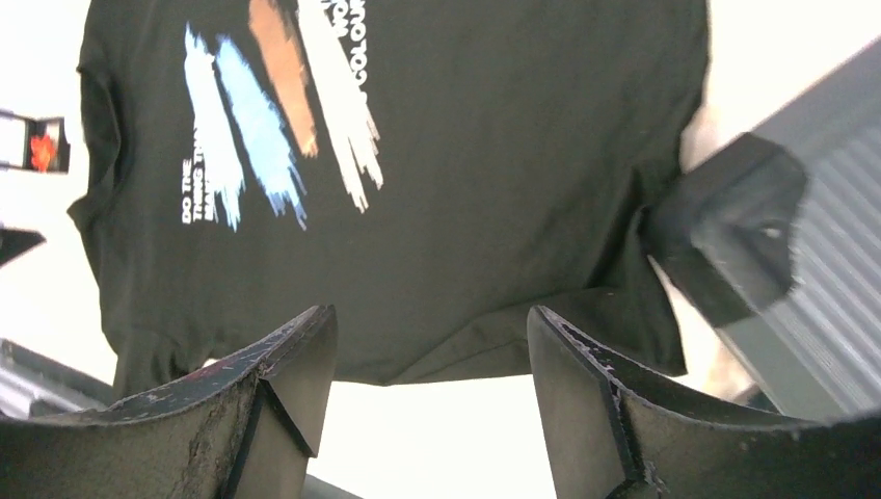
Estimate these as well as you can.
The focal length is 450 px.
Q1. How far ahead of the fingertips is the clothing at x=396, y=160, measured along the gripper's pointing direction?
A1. 185 mm

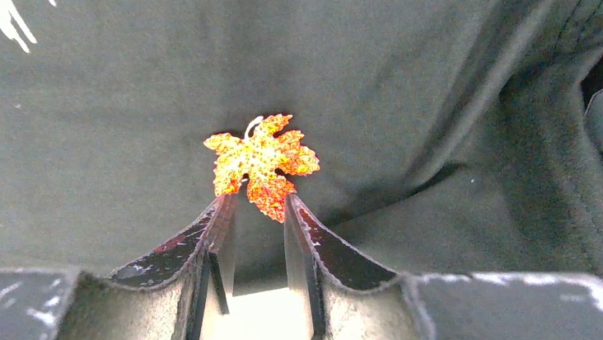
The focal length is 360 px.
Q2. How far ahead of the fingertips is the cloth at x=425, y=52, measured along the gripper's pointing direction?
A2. 37 mm

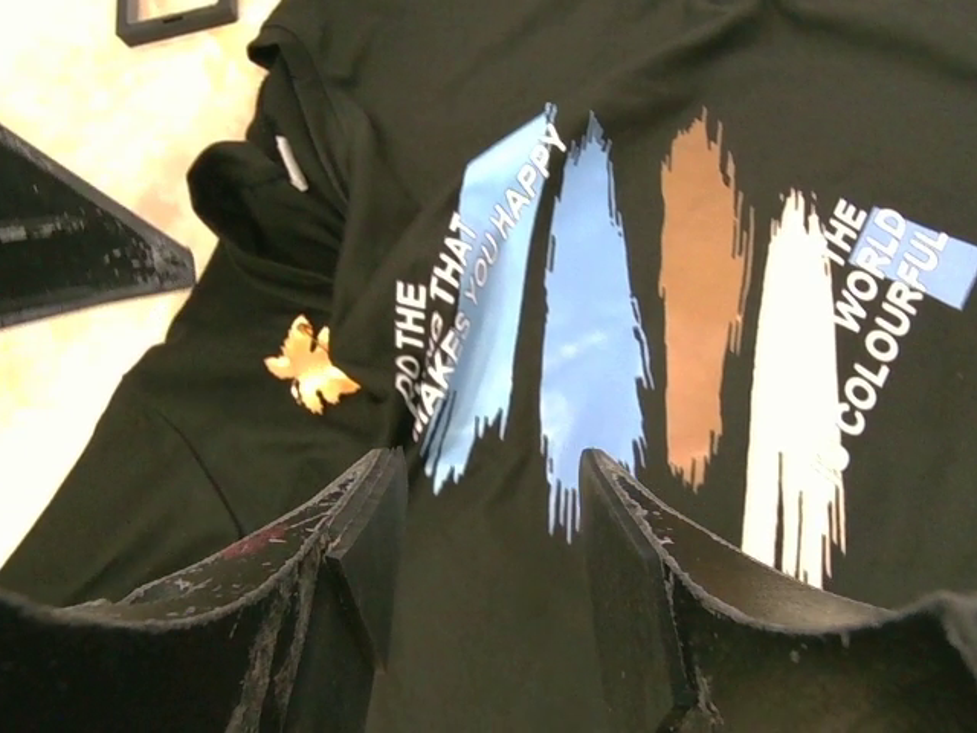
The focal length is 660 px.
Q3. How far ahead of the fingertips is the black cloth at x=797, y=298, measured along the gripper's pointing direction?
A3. 135 mm

